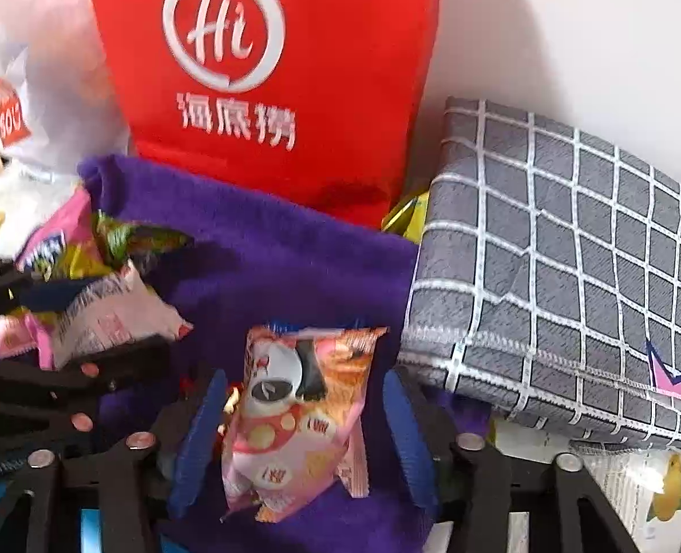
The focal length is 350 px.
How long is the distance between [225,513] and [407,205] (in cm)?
22.5

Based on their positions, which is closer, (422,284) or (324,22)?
(324,22)

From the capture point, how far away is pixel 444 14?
8.45 inches

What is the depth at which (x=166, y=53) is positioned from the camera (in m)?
0.17

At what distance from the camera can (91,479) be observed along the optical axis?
0.181 ft

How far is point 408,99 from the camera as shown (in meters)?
0.17

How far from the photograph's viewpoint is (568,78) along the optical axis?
215 millimetres

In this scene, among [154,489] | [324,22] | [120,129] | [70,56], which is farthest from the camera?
[120,129]

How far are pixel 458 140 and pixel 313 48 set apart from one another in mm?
131

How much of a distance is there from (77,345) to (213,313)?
3.86 inches

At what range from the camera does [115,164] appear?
25.4 centimetres

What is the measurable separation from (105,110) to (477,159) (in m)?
0.32

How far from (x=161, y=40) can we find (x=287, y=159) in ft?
0.39

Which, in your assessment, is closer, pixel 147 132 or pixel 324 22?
pixel 324 22

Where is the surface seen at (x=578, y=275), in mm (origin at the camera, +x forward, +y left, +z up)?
(198, -161, 1)

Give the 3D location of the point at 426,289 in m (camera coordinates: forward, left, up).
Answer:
(0.190, -0.047, -0.007)

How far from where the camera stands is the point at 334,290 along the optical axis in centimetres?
23.3

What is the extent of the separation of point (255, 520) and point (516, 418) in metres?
0.16

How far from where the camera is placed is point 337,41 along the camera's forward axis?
0.15 metres

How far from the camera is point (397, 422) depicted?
0.10 metres

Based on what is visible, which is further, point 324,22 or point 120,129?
point 120,129

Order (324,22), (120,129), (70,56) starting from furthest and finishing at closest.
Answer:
(120,129) → (70,56) → (324,22)

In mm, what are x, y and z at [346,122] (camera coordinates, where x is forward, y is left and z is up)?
(187, -5, 87)
